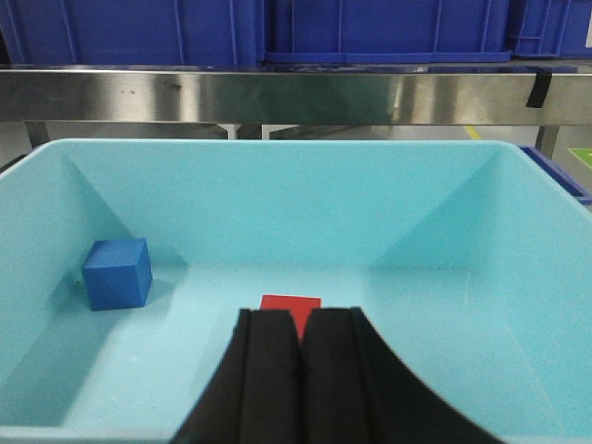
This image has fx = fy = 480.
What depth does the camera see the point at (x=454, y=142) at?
Roughly 13.2 in
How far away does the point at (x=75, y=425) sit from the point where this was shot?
Roughly 9.9 in
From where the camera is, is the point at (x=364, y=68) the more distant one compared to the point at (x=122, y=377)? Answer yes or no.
Yes
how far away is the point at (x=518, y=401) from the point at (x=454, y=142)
Roughly 6.6 in
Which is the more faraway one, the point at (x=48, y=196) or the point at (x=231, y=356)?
The point at (x=48, y=196)
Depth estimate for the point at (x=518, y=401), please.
Roughly 10.4 in
